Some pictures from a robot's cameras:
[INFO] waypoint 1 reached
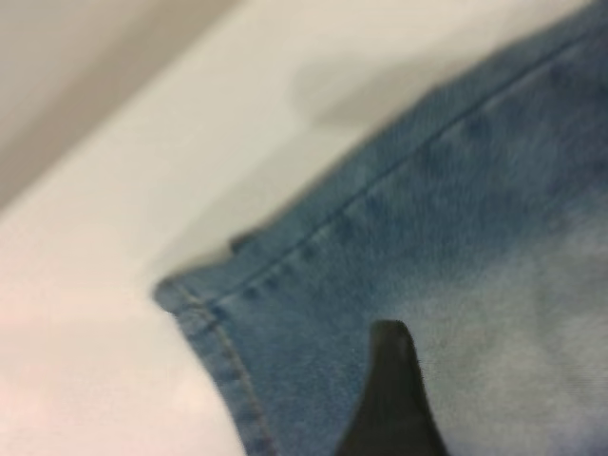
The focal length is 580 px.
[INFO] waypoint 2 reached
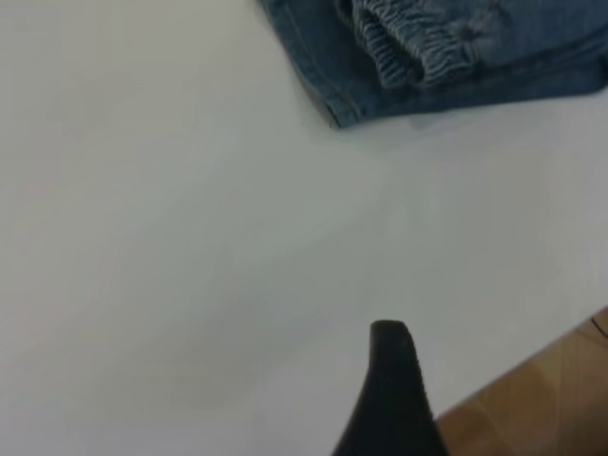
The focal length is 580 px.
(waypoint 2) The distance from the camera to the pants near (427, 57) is 414 mm.
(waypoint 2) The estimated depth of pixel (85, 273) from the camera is 446 mm.
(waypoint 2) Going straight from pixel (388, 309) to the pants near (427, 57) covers 181 mm.
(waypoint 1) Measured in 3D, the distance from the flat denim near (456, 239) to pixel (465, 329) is 43 mm.
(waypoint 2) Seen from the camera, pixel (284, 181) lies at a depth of 469 mm.
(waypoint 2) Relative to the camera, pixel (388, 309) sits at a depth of 418 mm.
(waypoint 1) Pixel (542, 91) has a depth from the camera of 262 mm.
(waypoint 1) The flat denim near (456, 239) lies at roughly 274 mm from the camera.
